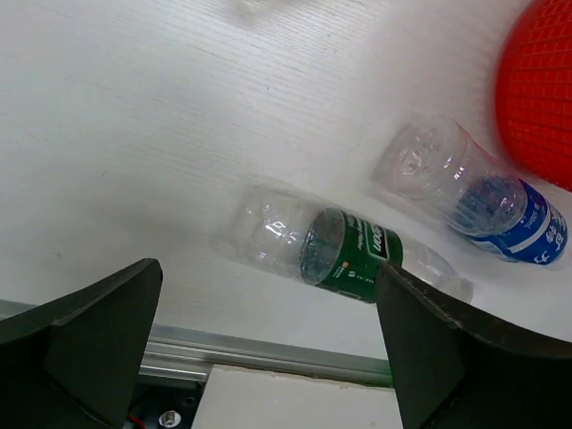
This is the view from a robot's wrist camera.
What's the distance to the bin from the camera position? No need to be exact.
Around 273 millimeters.
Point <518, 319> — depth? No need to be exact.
Around 425 millimeters.
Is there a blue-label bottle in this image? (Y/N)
Y.
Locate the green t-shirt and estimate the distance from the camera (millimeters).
I can't find the green t-shirt in this picture.
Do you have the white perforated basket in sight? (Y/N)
N.
